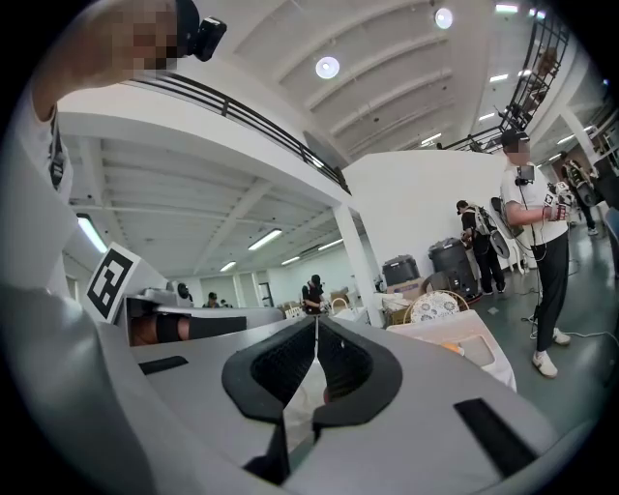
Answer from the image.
please estimate depth for point (366,220)
Answer:
3.25 meters
please estimate depth for point (215,212)
Answer:
2.13 meters
please estimate depth for point (393,289)
Answer:
2.06 meters
please estimate depth for point (323,113)
Answer:
4.04 meters
